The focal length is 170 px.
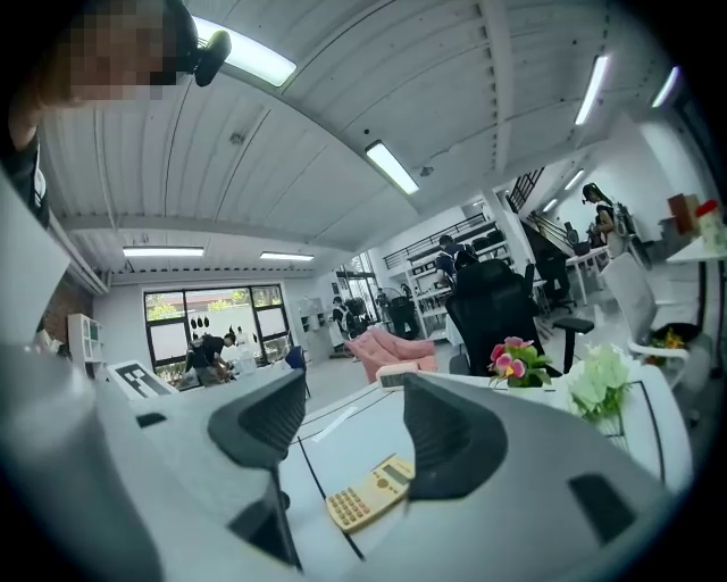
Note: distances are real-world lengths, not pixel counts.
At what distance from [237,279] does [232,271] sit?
0.243m

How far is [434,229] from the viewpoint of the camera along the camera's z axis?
3.798m

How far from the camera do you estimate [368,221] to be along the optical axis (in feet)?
11.056

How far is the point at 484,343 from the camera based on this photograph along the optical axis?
81.3cm

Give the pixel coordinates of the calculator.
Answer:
[368,493]

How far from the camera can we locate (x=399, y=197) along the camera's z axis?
2.782 meters

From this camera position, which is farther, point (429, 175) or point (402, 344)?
point (429, 175)

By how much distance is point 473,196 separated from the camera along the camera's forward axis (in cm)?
280.3

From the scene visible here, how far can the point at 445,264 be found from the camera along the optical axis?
184.4 cm

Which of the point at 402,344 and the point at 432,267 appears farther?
the point at 432,267

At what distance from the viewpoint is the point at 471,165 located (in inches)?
89.50

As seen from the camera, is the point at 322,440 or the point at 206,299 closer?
the point at 322,440

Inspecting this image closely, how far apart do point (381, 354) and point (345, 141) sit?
2.349 meters

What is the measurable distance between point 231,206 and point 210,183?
1.625 feet

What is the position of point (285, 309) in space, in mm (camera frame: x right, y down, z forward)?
(-1824, 506, 4294)

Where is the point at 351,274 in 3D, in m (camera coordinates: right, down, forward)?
(-0.101, -0.404, 4.332)

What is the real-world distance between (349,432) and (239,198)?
8.592 feet

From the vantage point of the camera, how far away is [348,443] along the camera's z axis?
312mm
